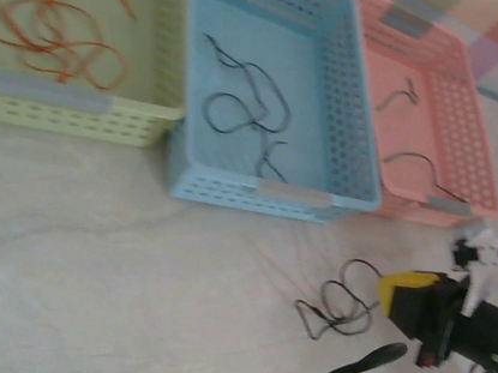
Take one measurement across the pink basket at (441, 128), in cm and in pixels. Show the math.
Real size ≈ 29.4 cm
Opposite edges: (418, 20), (442, 226)
Apparent size = sqrt((442 - 418)^2 + (226 - 20)^2) = 207 px
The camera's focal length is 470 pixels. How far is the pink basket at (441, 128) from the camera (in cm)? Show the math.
Depth = focal length * real size / apparent size = 470 * 29.4 / 207 = 66.8 cm
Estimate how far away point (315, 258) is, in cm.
52.5
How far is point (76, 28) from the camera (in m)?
0.446
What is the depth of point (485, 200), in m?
0.628
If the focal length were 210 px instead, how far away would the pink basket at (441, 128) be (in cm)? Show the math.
Depth = focal length * real size / apparent size = 210 * 29.4 / 207 = 29.8 cm
